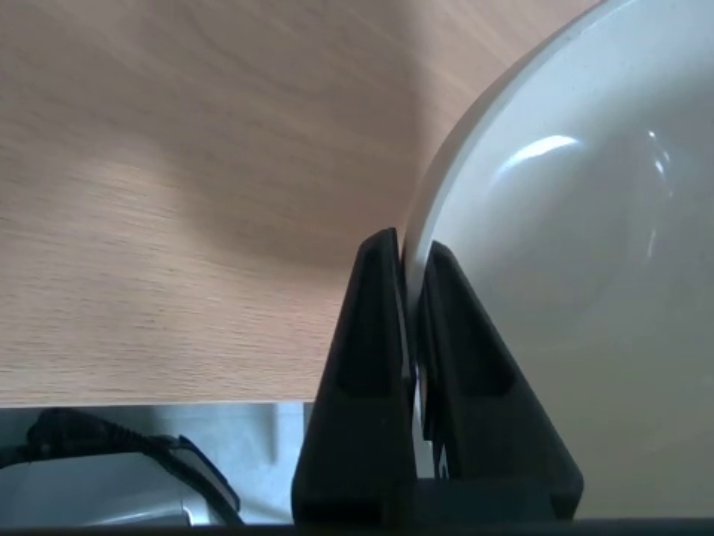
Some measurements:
Question: Compute the depth of the surface at [661, 140] in camera coordinates. [inches] Leave out the unit.
Answer: 5.8

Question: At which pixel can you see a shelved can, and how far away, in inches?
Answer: Shelved can not visible.

Question: Where in the image do you see the bowl, and how far from the camera (in inches)?
Answer: [638, 237], 6.3 inches

